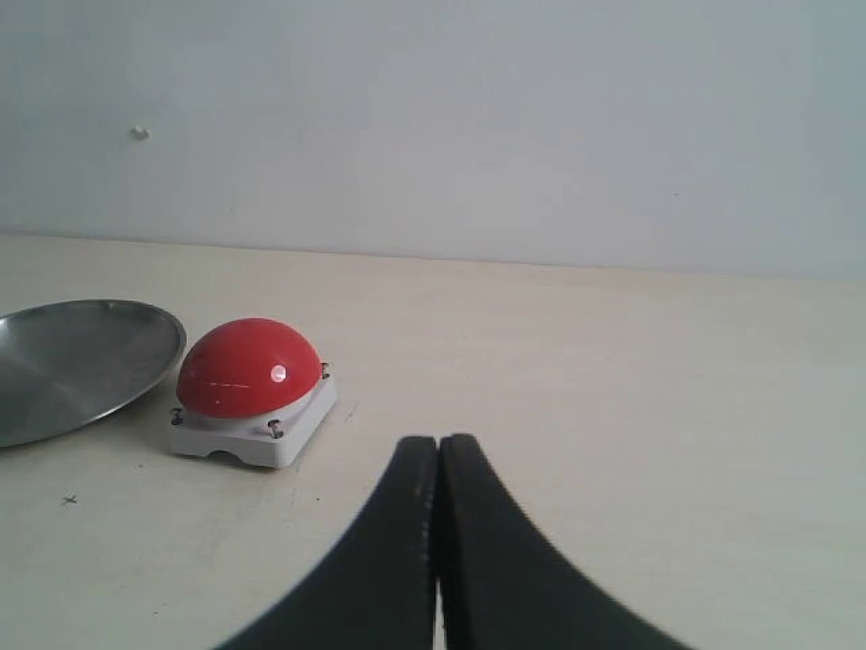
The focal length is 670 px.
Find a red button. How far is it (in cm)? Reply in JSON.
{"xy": [249, 369], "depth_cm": 40.6}
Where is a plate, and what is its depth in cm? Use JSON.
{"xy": [81, 359], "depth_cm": 53.7}
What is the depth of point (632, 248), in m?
0.661
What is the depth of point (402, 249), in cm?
71.2
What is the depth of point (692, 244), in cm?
64.8
